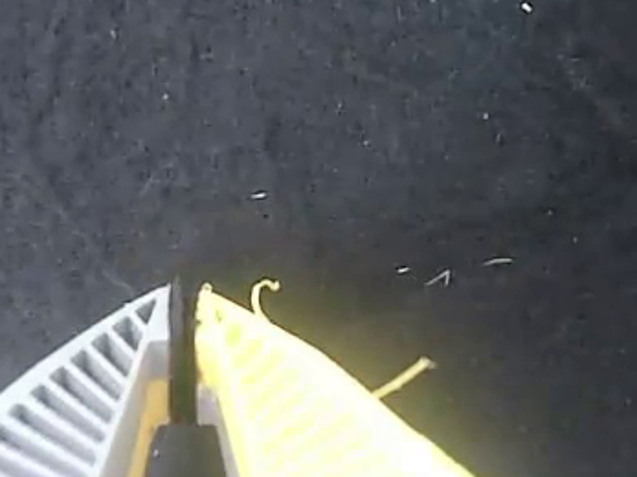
- farther from viewpoint the spot at pixel (164, 144) vs the spot at pixel (39, 404): The spot at pixel (164, 144)
- the spot at pixel (391, 94) distance to camera: 13 centimeters
- the spot at pixel (388, 156) depth value: 13 centimeters
- the spot at pixel (480, 327) depth (from camera): 13 centimeters
- camera-to-spot at pixel (125, 160) distance: 13 centimeters
